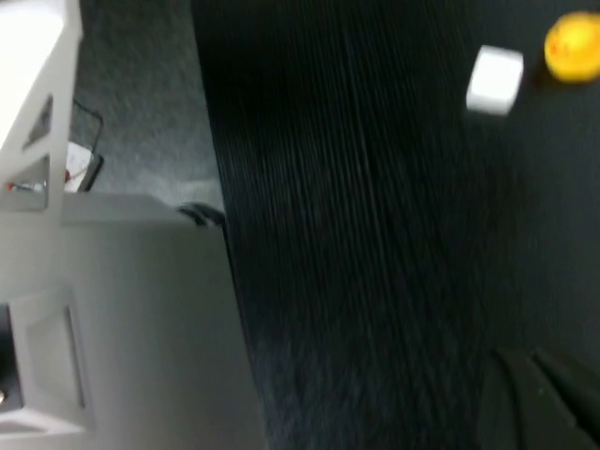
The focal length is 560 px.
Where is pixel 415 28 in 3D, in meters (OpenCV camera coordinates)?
(0.107, -0.177, 0.497)

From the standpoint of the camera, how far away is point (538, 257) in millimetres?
452

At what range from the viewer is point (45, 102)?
1.576ft

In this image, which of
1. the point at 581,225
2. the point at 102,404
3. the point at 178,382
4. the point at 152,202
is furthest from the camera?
the point at 152,202

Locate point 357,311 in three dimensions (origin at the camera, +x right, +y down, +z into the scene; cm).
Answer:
(5.4, 6.6, 46.7)

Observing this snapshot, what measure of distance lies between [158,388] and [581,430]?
724mm

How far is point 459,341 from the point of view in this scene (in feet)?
1.480

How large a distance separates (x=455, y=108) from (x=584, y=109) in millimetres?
101

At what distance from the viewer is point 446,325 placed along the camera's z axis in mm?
454

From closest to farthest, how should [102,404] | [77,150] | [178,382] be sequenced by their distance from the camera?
[102,404], [178,382], [77,150]

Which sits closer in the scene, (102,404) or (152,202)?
(102,404)

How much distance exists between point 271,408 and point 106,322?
0.306m

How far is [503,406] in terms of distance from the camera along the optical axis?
0.099 metres

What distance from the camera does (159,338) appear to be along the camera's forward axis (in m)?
0.786

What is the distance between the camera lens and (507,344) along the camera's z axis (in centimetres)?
44.5

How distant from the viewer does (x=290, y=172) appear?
494 mm

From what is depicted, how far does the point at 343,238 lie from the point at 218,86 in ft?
0.591

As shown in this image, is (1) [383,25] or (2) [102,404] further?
(2) [102,404]

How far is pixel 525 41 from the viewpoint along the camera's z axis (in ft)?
1.576

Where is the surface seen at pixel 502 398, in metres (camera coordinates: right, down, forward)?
(0.036, 0.029, 0.100)

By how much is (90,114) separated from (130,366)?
84.9 centimetres

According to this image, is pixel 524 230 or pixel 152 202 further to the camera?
pixel 152 202

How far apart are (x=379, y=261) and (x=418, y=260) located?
32 millimetres
